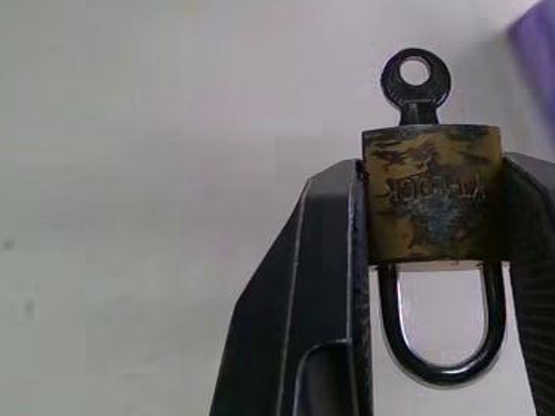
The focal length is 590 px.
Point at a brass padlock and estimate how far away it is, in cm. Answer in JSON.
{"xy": [434, 175], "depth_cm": 9.4}
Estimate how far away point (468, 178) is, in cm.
9.4
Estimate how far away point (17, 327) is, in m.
0.14
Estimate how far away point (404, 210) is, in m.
0.09
